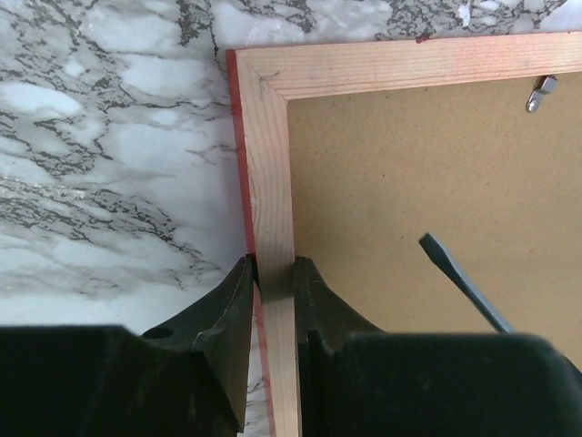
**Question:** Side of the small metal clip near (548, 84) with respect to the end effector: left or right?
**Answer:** That's right.

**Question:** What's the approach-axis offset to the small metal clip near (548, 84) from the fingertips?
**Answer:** Estimated 2.6 inches.

